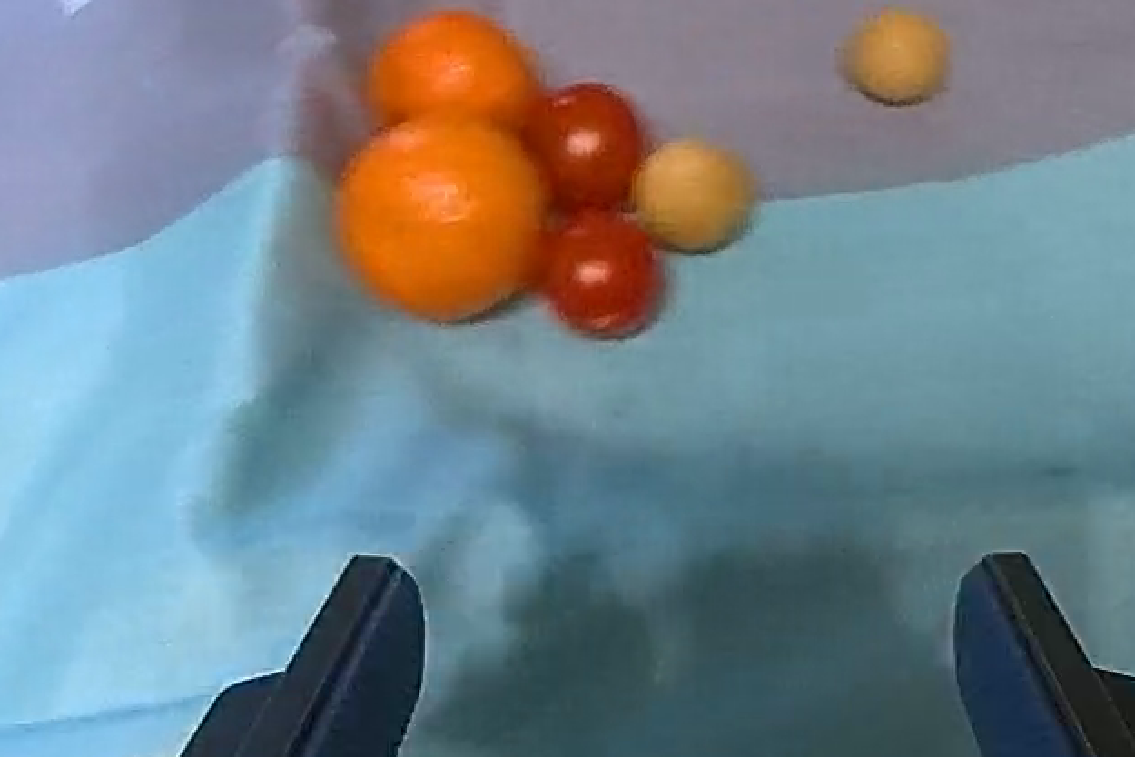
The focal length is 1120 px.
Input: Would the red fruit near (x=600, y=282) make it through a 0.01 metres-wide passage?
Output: no
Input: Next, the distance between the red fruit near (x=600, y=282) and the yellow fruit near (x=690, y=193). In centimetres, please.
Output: around 3.3 centimetres
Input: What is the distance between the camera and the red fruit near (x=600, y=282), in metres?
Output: around 0.239 metres
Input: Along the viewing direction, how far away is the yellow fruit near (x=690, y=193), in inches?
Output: around 10.1 inches
